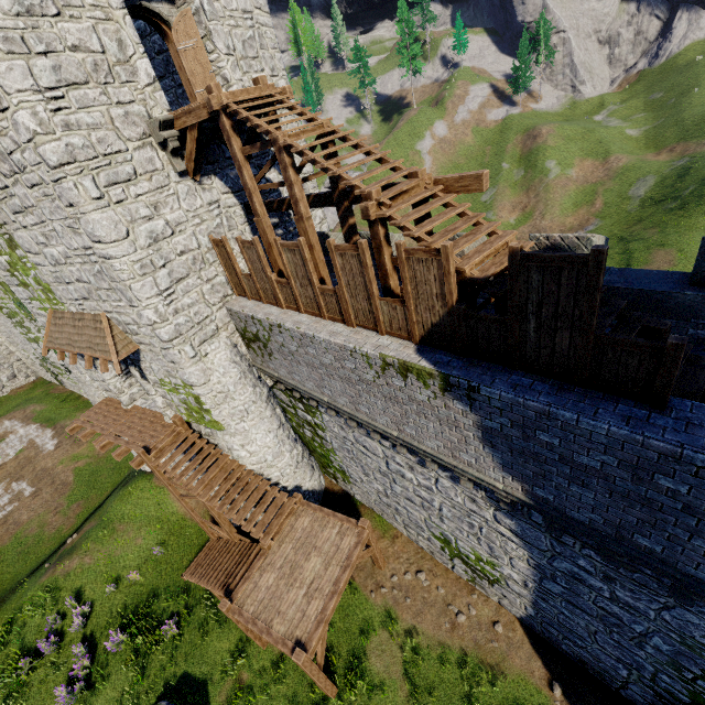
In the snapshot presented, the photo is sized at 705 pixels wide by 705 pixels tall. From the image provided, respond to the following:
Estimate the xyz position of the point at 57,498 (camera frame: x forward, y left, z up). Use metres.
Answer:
(21.61, 18.06, -8.95)

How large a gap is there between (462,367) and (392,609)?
10.6 m

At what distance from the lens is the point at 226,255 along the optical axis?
452 inches

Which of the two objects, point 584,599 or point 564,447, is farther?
point 584,599

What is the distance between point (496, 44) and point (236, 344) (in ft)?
292

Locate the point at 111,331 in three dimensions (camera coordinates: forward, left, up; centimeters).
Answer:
(1170, 799, 71)

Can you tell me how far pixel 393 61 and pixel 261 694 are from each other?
9711 centimetres

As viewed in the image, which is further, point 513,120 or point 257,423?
point 513,120

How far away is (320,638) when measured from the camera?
32.2 ft

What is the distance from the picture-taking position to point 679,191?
4012 centimetres

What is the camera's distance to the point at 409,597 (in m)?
12.6

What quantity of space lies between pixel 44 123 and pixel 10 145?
153 centimetres

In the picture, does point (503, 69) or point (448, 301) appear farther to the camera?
point (503, 69)

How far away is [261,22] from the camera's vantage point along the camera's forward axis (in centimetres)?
1266

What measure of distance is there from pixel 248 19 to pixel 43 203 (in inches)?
365

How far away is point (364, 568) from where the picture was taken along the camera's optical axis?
13.6 metres

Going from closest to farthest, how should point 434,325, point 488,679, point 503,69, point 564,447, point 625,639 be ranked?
1. point 564,447
2. point 434,325
3. point 625,639
4. point 488,679
5. point 503,69

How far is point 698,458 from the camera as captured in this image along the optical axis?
165 inches

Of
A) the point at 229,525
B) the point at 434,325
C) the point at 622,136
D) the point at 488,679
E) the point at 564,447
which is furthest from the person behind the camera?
the point at 622,136

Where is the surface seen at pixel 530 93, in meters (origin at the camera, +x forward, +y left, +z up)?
(63.84, -32.22, 46.99)

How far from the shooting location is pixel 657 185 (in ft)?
140

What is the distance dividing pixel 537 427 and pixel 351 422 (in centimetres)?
644

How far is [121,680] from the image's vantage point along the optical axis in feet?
42.1
